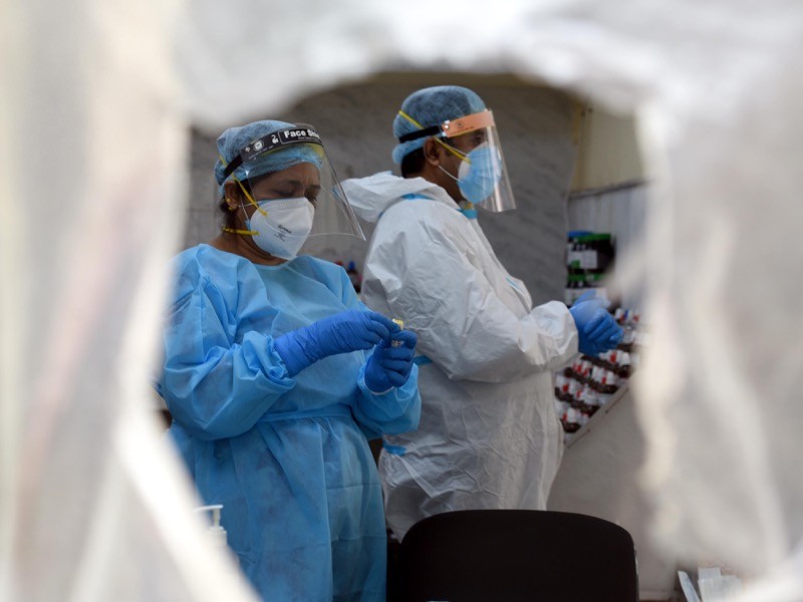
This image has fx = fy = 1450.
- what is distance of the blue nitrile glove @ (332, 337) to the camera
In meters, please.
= 2.531
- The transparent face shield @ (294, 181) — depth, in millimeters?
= 2710
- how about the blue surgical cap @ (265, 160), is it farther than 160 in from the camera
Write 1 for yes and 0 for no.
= 0
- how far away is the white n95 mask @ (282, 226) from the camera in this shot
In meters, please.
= 2.685
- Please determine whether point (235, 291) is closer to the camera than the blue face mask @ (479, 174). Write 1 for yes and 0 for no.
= 1
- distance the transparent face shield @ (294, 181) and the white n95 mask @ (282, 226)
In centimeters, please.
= 9.1
